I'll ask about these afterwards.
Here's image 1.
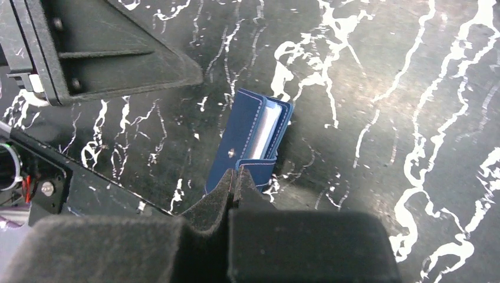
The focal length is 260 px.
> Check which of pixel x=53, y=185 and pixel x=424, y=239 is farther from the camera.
Pixel x=53, y=185.
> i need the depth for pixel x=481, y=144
0.198 m.
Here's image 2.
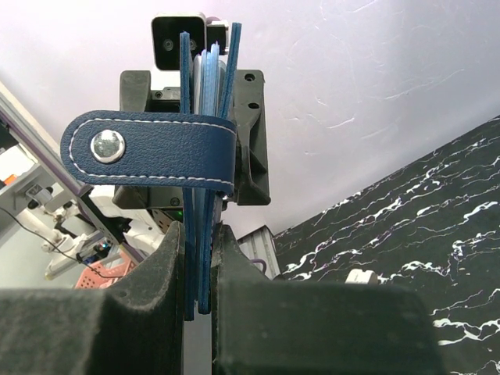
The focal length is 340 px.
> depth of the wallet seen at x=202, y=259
0.111 m.
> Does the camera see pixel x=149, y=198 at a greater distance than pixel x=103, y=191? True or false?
False.
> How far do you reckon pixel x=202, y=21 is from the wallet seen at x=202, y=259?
0.213 m.
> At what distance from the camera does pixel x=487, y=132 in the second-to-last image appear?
0.196 m.
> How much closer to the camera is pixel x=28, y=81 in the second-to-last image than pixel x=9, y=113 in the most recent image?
0.497 m.
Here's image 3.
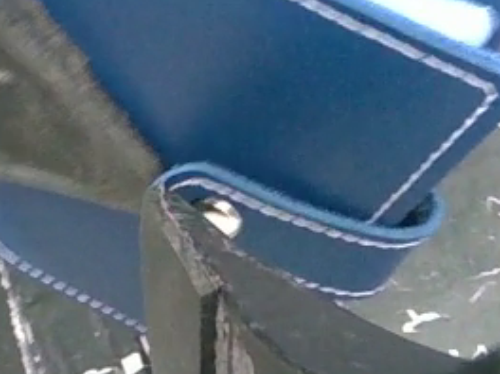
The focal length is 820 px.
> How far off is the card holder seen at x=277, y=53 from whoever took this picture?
0.124 m.
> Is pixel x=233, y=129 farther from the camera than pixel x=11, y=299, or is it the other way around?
Pixel x=11, y=299.
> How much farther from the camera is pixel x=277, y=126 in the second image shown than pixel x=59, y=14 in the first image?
0.604 m.
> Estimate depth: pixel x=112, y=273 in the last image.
0.173 m.
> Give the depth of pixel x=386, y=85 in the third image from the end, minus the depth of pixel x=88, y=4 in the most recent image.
0.085 m.
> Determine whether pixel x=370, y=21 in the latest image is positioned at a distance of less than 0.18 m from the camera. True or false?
True.
